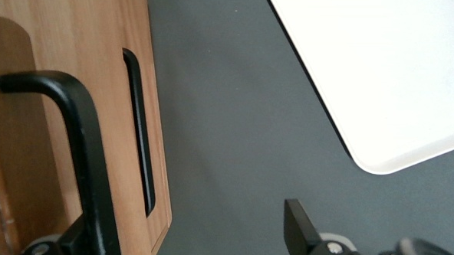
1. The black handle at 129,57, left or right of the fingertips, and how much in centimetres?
6.2 cm to the left
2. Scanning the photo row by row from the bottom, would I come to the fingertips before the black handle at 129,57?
Yes
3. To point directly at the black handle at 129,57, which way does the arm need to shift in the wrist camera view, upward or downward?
Up
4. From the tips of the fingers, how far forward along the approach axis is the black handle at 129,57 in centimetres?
Approx. 11.0 cm
